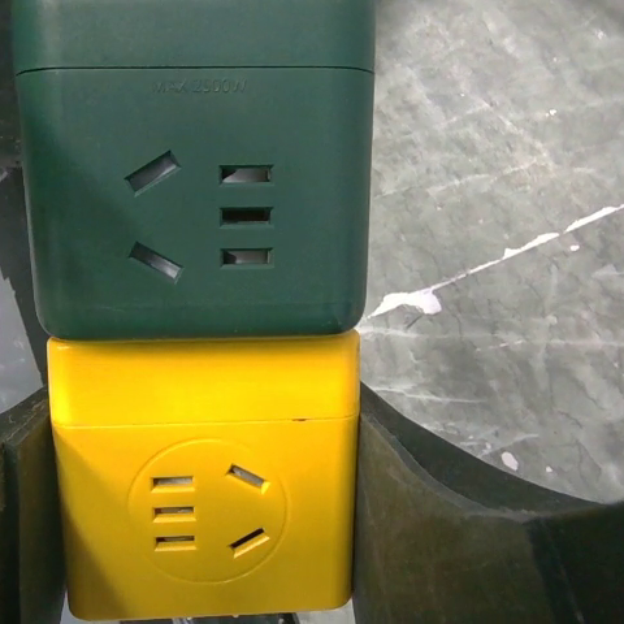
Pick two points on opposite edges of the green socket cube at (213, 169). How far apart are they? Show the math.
Actual size ~ 5.5 cm
Endpoints: (25, 169), (369, 169)
Size in the image = 369 - 25 = 344 px
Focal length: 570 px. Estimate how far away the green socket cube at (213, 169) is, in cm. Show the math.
Distance = focal length * actual size / size in the image = 570 * 5.5 / 344 = 9.1 cm
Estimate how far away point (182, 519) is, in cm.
10.4
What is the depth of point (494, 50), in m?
0.251
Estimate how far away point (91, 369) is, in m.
0.100
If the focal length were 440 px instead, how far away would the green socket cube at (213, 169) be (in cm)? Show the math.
Distance = focal length * actual size / size in the image = 440 * 5.5 / 344 = 7.0 cm
